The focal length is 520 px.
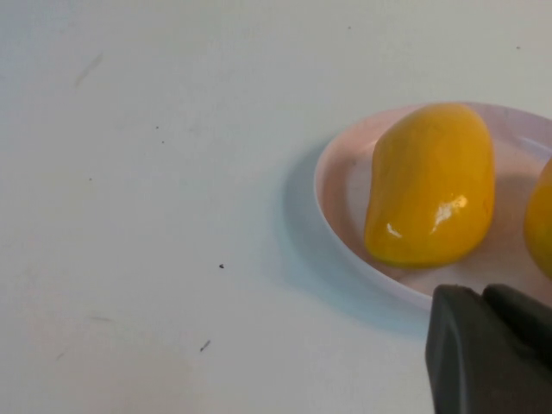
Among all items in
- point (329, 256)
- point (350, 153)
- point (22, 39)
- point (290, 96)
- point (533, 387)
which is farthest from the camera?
point (22, 39)

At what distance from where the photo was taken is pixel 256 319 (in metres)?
0.259

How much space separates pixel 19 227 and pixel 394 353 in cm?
22.3

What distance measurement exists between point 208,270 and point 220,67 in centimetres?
23.0

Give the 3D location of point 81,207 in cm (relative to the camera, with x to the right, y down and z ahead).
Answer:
(-11.7, -0.7, 32.2)

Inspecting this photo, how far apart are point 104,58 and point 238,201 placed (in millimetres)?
232

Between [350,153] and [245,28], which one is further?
[245,28]

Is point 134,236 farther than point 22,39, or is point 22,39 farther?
point 22,39

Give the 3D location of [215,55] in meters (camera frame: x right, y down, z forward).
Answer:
(-0.051, -0.145, 0.468)

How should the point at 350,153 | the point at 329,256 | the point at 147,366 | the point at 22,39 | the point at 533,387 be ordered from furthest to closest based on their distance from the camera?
the point at 22,39
the point at 350,153
the point at 329,256
the point at 147,366
the point at 533,387

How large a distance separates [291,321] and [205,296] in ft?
0.154

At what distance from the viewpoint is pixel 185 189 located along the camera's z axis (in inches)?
13.11

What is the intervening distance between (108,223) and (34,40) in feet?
0.920

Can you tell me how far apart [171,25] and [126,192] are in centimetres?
25.0

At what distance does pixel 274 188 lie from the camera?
33.3 centimetres

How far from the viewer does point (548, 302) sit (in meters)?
0.262

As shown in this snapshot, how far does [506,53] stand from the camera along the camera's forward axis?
0.459 meters

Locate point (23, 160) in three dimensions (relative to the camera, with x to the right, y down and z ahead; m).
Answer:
(-0.169, -0.039, 0.358)

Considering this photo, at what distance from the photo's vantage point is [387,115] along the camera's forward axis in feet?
1.184

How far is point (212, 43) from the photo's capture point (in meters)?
0.485

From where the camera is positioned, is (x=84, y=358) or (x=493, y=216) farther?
(x=493, y=216)

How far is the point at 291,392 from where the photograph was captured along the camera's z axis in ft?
0.757

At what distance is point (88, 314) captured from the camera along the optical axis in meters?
0.263
